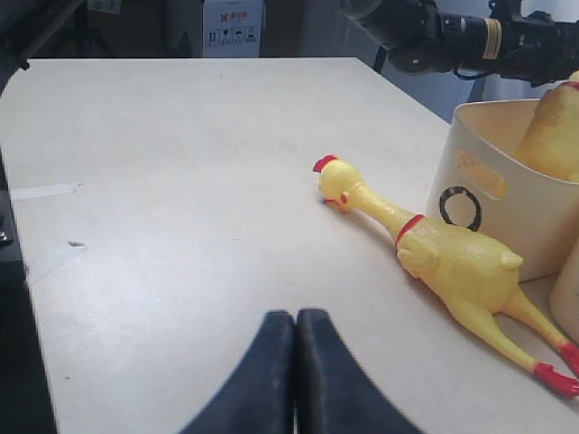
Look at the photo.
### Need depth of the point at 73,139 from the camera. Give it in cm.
roughly 71.2 cm

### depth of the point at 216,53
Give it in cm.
roughly 182.8 cm

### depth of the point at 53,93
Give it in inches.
roughly 31.7 in

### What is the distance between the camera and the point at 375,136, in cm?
roughly 87.0 cm

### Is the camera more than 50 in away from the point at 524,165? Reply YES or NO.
NO

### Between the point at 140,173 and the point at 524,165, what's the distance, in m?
roughly 0.442 m

